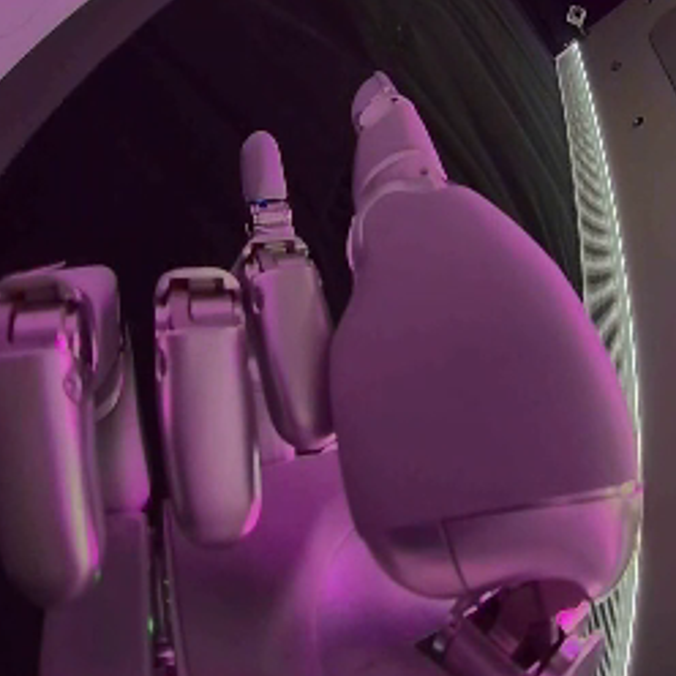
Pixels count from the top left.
Q1. Of the two, the point at (609, 276) and the point at (331, 132), which is closest to the camera?
A1. The point at (331, 132).

Q2. Looking at this photo, what's the depth of the point at (28, 110)? Answer in feet.
A2. 0.7 ft.

Q3. Pick the nearer of the point at (655, 203) and the point at (587, 121).
A3. The point at (655, 203).

Q4. How far does the point at (595, 162) lie from the point of view of this shot? Answer in feet.
A4. 6.1 ft.

Q5. How far does the point at (502, 170) lie from the point of view of this shot? Answer in feet.
A5. 4.0 ft.

